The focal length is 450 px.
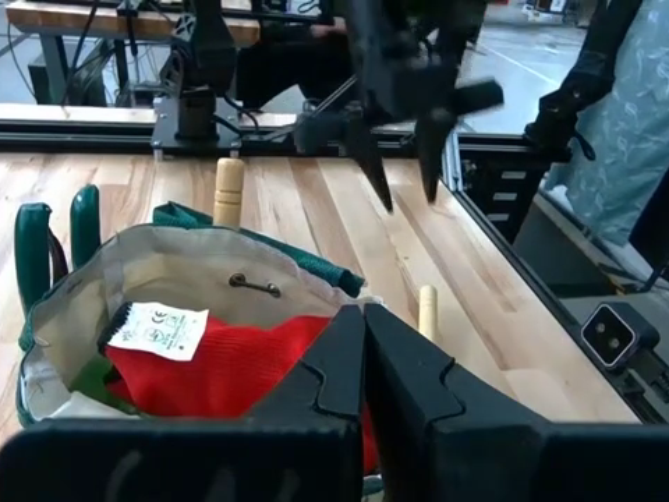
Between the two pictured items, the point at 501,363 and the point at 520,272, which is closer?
the point at 501,363

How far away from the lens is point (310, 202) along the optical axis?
0.60 m

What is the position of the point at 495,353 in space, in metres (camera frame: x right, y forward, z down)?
(0.148, 0.420, 0.095)

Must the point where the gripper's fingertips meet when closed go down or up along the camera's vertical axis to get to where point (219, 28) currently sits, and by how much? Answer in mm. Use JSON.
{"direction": "up", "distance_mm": 306}

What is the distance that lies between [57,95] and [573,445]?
2.02 m

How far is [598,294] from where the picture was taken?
6.931 feet

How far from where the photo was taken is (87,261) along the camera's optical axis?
24.0 cm

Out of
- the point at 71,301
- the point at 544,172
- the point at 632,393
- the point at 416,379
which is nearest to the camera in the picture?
the point at 416,379

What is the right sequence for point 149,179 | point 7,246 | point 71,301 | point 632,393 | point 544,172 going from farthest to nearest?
point 544,172, point 149,179, point 7,246, point 632,393, point 71,301

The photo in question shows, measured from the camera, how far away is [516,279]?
1.705 feet

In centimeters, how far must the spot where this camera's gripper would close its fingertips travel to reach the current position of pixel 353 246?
42.2

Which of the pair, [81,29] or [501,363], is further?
[81,29]

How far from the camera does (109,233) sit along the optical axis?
490 mm

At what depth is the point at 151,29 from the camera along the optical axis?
4.746 ft

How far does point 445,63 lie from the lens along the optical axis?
0.35 metres

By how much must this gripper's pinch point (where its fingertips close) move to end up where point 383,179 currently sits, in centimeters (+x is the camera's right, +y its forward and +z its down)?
(4.0, 32.1, -8.8)

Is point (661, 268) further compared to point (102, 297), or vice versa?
point (661, 268)

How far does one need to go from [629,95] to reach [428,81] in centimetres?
197.0

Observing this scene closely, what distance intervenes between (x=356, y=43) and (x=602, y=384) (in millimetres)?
372

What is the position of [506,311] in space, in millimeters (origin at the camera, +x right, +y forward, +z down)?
(177, 471, 63)

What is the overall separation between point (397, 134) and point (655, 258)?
198.8cm

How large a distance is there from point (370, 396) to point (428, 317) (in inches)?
13.81

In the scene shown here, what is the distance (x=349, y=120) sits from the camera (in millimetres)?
402

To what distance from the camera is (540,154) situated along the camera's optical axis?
0.81 meters

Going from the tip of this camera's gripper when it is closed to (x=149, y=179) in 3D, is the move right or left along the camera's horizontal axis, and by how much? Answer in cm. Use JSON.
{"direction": "left", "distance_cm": 25.5}

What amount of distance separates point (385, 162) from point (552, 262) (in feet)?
6.10

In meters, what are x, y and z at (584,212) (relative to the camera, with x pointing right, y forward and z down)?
(1.240, 2.271, -0.190)
